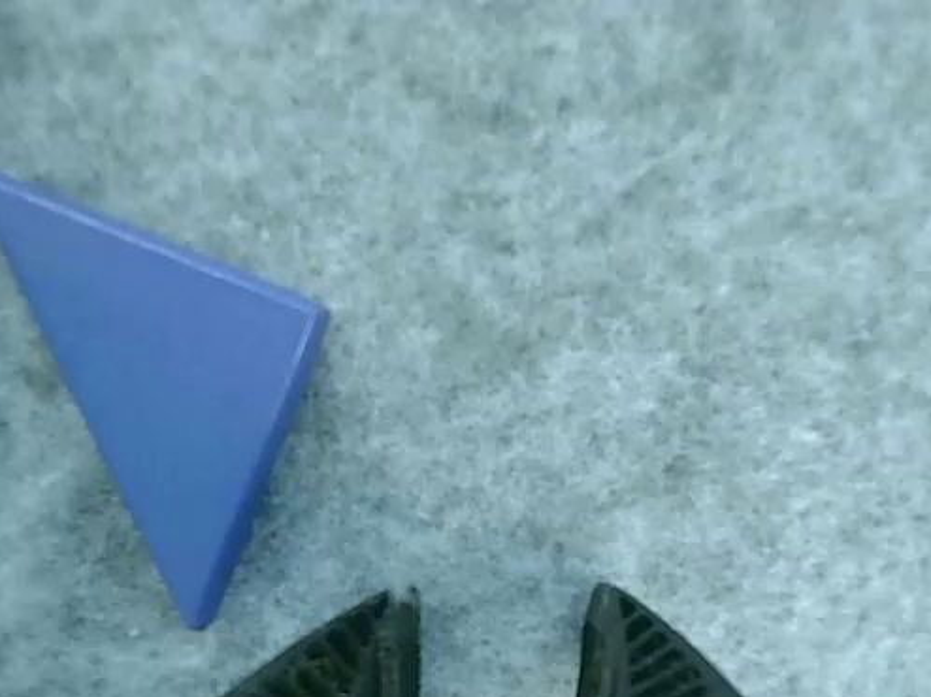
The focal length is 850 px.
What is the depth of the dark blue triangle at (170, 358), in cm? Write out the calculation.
Actual span ≈ 3.0 cm
Edge pixels: (78, 404), (296, 296)
Apparent span = √((296 − 78)² + (404 − 296)²) = 243 px
Depth = focal length × actual span / apparent span = 850 × 3.0 / 243 = 10.5 cm
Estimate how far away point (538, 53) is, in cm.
11.2
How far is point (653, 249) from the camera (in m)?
0.114
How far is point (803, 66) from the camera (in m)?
0.112
